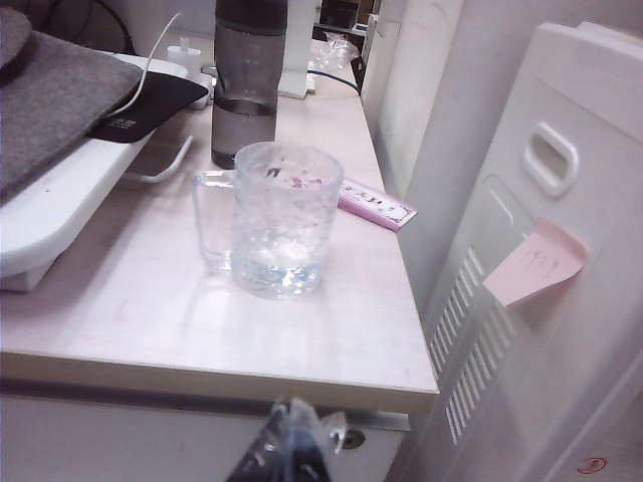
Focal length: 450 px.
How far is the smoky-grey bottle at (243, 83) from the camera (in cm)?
46.5
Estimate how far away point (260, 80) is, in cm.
46.9
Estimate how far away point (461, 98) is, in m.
0.500
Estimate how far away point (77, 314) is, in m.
0.304
